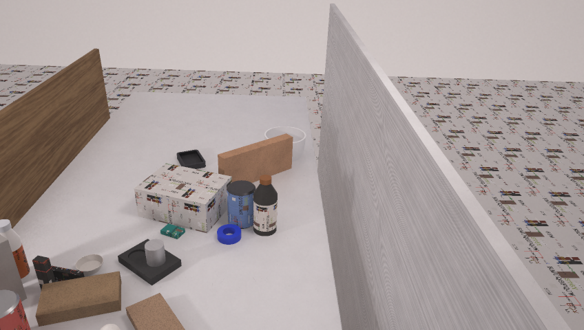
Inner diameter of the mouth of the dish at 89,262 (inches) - 2.2 in
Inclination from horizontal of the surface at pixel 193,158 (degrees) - 0°
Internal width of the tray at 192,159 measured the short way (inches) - 2.4 in
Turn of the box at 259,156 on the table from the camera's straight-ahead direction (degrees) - 49°
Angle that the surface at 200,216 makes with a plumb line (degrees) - 0°
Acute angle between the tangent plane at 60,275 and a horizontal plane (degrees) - 89°
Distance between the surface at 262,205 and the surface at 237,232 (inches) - 3.9 in
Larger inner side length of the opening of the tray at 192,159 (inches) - 3.6 in
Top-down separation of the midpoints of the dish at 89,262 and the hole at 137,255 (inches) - 4.1 in
